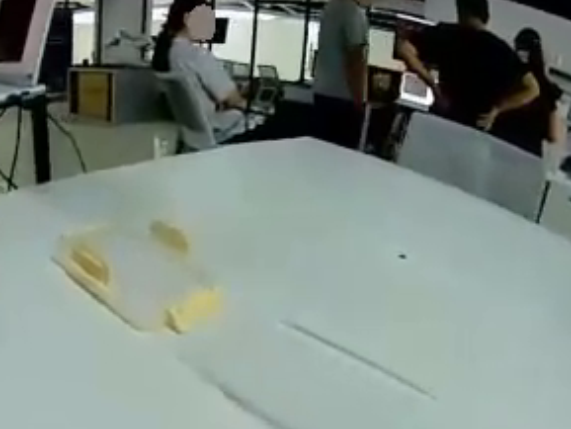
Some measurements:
<question>What's the range from the camera to pixel (425, 248)?</question>
<answer>0.60 meters.</answer>
<question>Give me the range from the camera to pixel (99, 4).</question>
<answer>5.01 meters.</answer>
<question>Judge whether pixel (131, 8) lies more than 11 meters away from the camera. Yes or no?</question>
<answer>No.</answer>
<question>Estimate depth: pixel (271, 30).</question>
<answer>5.23 meters.</answer>
<question>the depth at pixel (487, 159)?</question>
<answer>1.07 meters.</answer>
